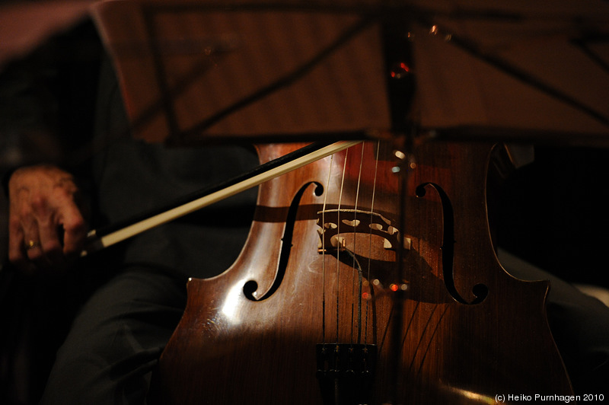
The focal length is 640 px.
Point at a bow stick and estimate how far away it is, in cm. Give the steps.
Position in the image: (213, 193)
Opposite edges: (81, 253), (361, 141)
Size in the image = sqrt((361 - 81)^2 + (253 - 141)^2) = 302 px
Physical size ≈ 33.3 cm
Distance from the camera = focal length * physical size / size in the image = 640 * 33.3 / 302 = 70.6 cm
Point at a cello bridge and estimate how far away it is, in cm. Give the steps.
Position in the image: (355, 225)
Opposite edges: (317, 224), (409, 239)
Size in the image = sqrt((409 - 317)^2 + (239 - 224)^2) = 93 px
Physical size ≈ 9.4 cm
Distance from the camera = focal length * physical size / size in the image = 640 * 9.4 / 93 = 64.7 cm
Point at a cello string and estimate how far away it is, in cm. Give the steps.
Position in the image: (370, 239)
Opposite edges: (365, 342), (379, 140)
Size in the image = sqrt((379 - 365)^2 + (342 - 140)^2) = 202 px
Physical size ≈ 20.3 cm
Distance from the camera = focal length * physical size / size in the image = 640 * 20.3 / 202 = 64.3 cm
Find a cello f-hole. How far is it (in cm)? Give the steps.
Position in the image: (450, 248)
Opposite edges: (430, 183), (471, 304)
Size in the image = sqrt((471 - 430)^2 + (304 - 183)^2) = 128 px
Physical size ≈ 12.9 cm
Distance from the camera = focal length * physical size / size in the image = 640 * 12.9 / 128 = 64.5 cm
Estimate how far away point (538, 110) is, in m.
0.510
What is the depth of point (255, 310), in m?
0.623
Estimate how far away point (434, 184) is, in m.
0.669
